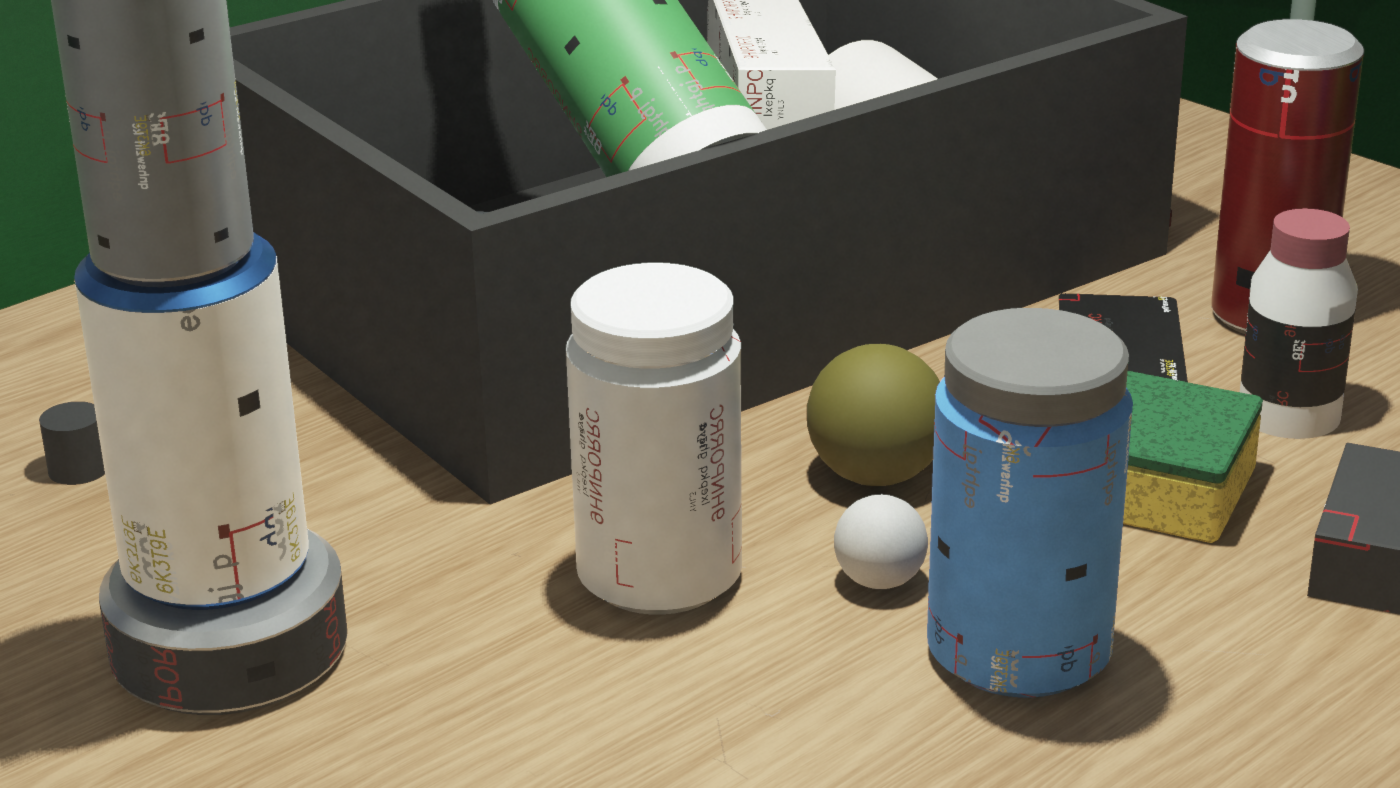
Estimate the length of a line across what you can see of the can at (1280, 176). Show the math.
Actual size ~ 5.2 cm
Opposite edges: (1224, 171), (1346, 183)
Size in the image = sqrt((1346 - 1224)**2 + (183 - 171)**2) = 123 px
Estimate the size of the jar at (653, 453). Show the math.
Actual size ~ 12.8 cm
Opposite edges: (652, 263), (655, 614)
Size in the image = sqrt((655 - 652)**2 + (614 - 263)**2) = 351 px
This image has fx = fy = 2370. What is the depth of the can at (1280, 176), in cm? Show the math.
Distance = focal length * actual size / size in the image = 2370 * 5.2 / 123 = 100.2 cm
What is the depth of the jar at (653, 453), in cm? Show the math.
Distance = focal length * actual size / size in the image = 2370 * 12.8 / 351 = 86.4 cm
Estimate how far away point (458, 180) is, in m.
1.182
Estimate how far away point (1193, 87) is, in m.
3.397
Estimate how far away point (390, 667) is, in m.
0.847
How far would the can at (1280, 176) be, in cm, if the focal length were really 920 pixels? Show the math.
Distance = focal length * actual size / size in the image = 920 * 5.2 / 123 = 38.9 cm
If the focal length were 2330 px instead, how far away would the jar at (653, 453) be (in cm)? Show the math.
Distance = focal length * actual size / size in the image = 2330 * 12.8 / 351 = 85.0 cm
